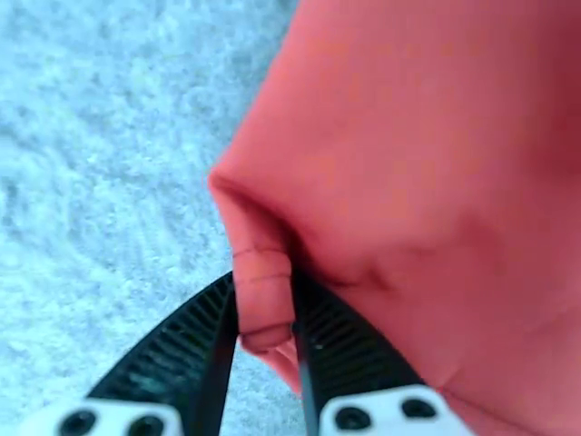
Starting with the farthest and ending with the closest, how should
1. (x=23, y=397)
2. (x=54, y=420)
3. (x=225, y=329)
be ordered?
(x=23, y=397), (x=225, y=329), (x=54, y=420)

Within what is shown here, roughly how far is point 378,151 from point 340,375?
0.064 m

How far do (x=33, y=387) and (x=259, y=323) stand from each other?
0.544ft

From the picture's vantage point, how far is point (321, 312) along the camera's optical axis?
11.0 centimetres

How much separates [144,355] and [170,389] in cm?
1.2

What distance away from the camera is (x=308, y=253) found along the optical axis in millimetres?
138

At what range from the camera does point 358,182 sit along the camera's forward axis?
4.91 inches

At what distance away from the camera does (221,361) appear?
0.338 feet

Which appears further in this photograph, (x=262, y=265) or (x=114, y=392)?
(x=262, y=265)

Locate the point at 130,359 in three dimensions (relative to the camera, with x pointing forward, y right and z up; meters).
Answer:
(0.092, -0.033, -0.032)

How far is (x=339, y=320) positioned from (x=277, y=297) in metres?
0.020

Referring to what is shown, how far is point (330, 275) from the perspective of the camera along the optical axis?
0.140 meters

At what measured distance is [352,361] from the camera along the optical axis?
0.091 meters

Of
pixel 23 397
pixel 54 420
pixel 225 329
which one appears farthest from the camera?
pixel 23 397

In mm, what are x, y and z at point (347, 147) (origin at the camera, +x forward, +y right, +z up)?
(122, 20, 20)

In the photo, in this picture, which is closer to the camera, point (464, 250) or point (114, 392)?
point (114, 392)

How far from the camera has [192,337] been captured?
0.099m

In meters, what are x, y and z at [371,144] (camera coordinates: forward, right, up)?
(0.121, 0.027, 0.020)

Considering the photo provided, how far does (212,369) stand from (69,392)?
6.32 inches

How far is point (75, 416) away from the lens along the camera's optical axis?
7.5cm

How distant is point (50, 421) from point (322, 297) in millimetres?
70

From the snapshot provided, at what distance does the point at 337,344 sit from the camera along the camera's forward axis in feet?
0.318

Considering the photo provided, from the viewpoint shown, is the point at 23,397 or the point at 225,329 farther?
the point at 23,397
